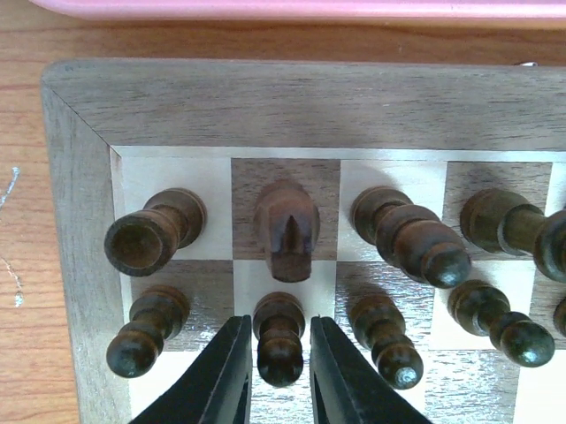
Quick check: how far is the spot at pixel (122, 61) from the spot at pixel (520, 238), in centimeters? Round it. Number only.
11
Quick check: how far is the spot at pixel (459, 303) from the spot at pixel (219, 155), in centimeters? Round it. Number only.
8
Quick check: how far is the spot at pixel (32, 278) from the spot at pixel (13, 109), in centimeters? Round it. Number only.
6
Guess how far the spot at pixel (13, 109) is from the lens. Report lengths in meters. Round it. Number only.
0.12
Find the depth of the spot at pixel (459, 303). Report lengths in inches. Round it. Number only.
4
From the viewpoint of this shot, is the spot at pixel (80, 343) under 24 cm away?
Yes.
